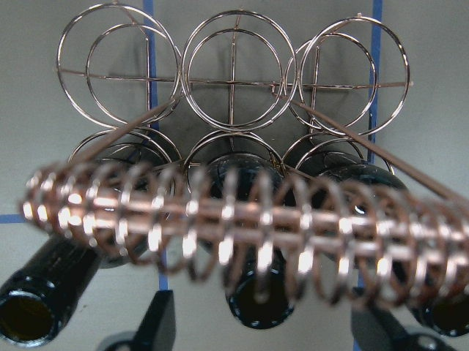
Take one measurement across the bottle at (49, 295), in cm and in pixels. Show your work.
Actual size ≈ 2.6 cm
Edge pixels: (12, 274), (74, 309)
Size in the image = √((74 - 12)² + (309 - 274)²) = 71 px
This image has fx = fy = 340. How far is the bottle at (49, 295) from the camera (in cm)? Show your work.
Depth = focal length · actual size / size in the image = 340 · 2.6 / 71 = 12.5 cm
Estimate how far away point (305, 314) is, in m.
0.413
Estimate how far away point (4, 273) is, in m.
0.384
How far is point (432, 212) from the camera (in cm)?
6.4
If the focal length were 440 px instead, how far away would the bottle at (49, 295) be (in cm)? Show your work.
Depth = focal length · actual size / size in the image = 440 · 2.6 / 71 = 16.1 cm
